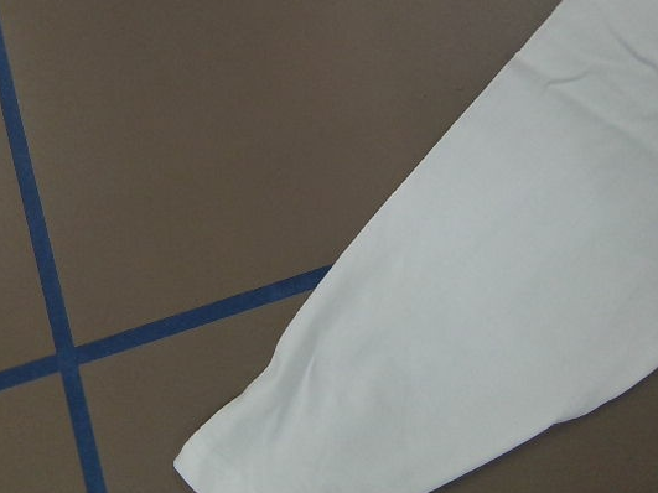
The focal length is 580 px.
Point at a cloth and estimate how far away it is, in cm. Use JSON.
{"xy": [528, 275], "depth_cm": 31.7}
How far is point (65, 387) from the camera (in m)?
0.312
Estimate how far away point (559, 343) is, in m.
0.308
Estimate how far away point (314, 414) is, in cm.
30.2
